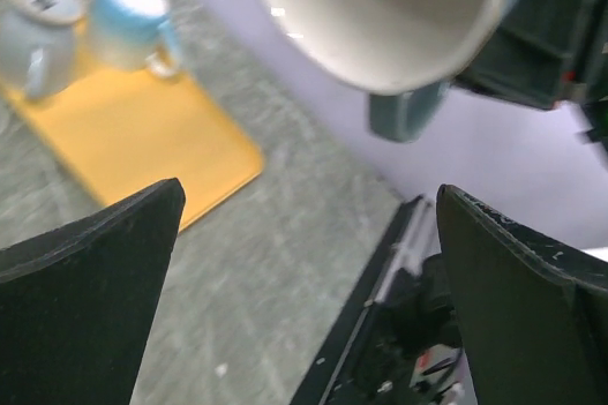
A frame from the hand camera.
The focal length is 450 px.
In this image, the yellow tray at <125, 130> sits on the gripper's left.
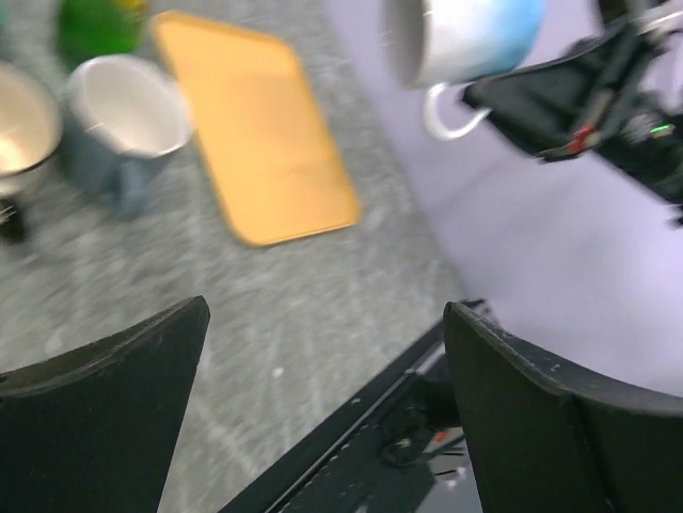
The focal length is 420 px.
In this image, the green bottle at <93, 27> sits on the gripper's left.
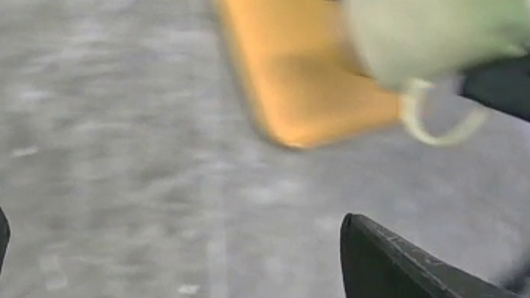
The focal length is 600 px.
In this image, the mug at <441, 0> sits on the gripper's right.
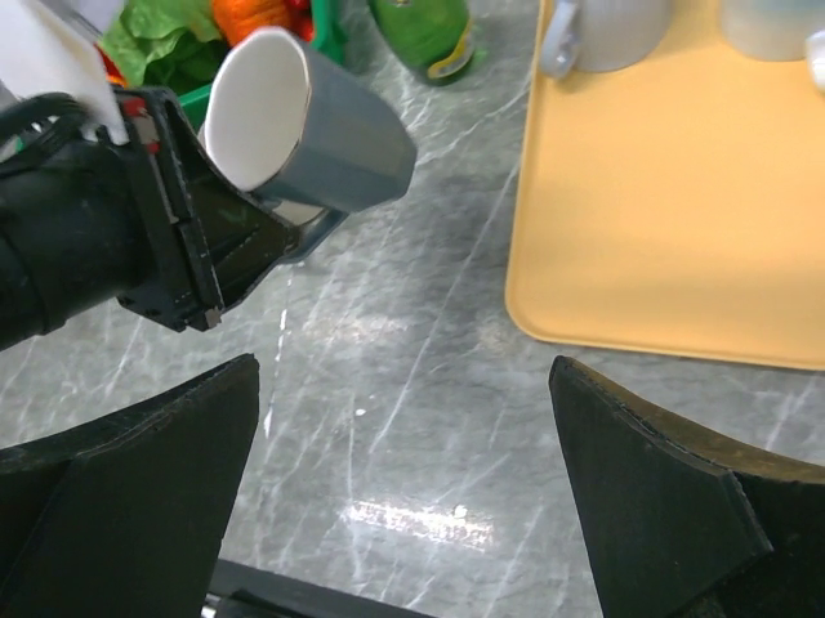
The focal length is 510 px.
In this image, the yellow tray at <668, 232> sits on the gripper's right.
